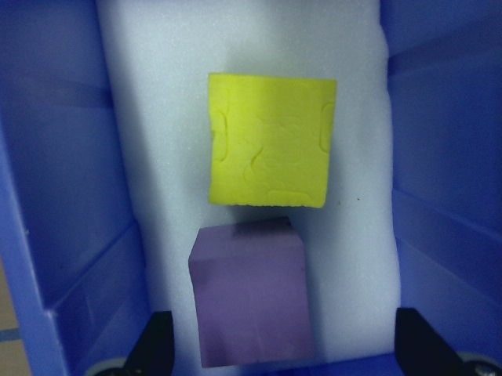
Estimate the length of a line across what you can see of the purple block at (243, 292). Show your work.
Real size ~ 5.5 cm
Edges: (195, 298), (305, 286)
Size in the image = sqrt((305 - 195)**2 + (298 - 286)**2) = 111 px
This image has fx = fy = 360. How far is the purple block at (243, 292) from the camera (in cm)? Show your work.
Distance from the camera = focal length * real size / size in the image = 360 * 5.5 / 111 = 17.8 cm
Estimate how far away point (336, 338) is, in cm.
25.7
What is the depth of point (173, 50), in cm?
21.9
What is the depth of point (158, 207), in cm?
23.6
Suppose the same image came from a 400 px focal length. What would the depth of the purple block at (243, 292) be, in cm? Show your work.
Distance from the camera = focal length * real size / size in the image = 400 * 5.5 / 111 = 19.8 cm
